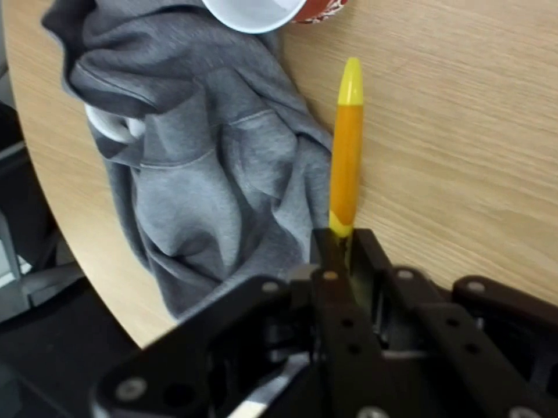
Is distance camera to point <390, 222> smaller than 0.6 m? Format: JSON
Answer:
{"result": true}
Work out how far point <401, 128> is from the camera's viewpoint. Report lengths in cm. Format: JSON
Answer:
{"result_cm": 35.8}
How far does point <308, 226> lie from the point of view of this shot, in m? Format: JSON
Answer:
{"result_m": 0.357}
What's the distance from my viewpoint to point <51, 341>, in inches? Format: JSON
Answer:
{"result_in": 39.5}
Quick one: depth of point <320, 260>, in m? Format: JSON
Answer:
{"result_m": 0.143}
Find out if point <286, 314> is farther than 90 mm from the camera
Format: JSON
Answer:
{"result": true}
